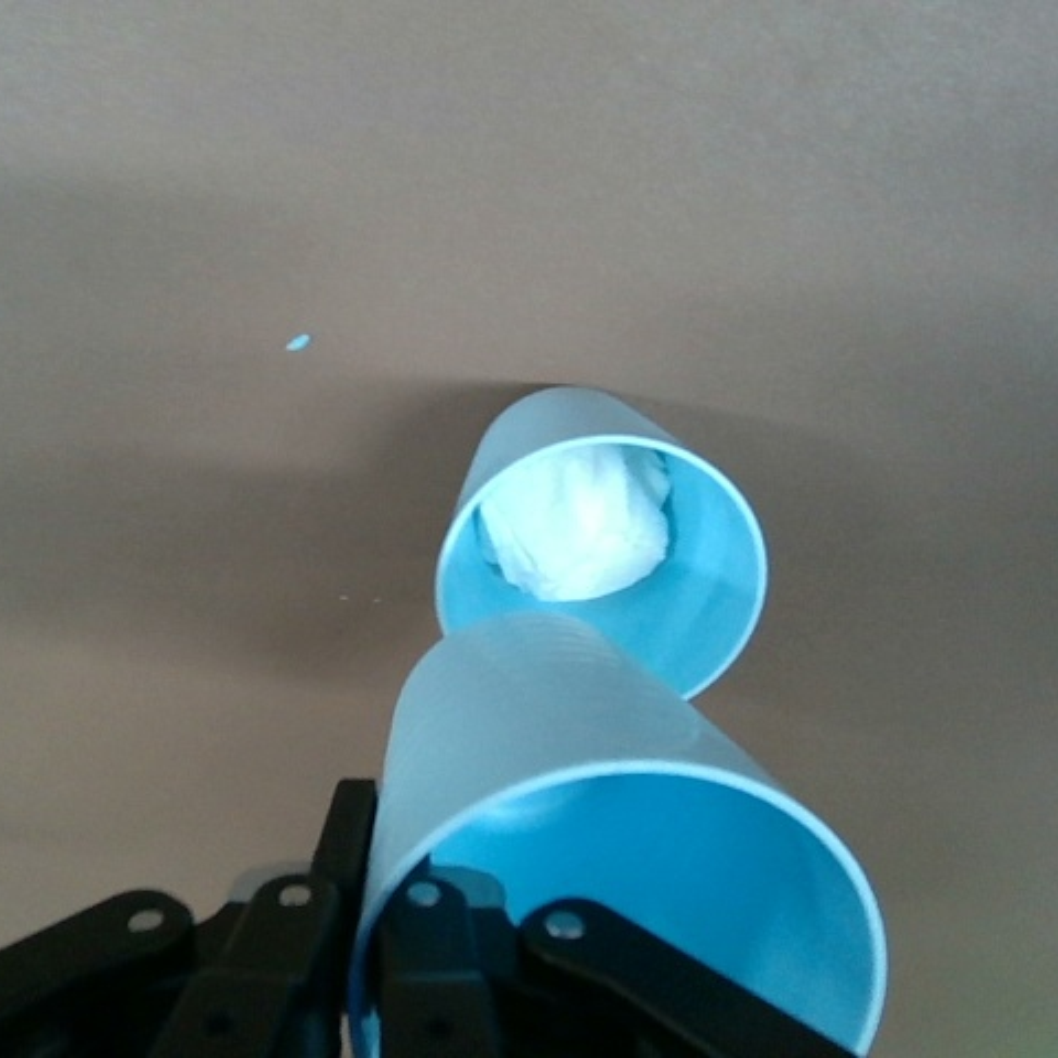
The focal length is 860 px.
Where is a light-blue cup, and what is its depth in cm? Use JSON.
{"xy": [547, 770], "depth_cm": 11.0}
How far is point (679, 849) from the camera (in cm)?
17.1
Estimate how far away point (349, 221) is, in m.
0.24
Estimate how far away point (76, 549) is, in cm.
29.3
